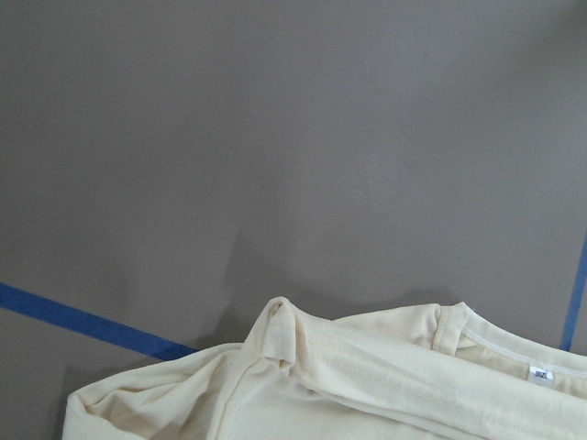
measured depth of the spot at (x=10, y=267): 191 millimetres.
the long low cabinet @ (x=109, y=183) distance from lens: Not in view.
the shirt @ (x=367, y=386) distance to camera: 233 millimetres.
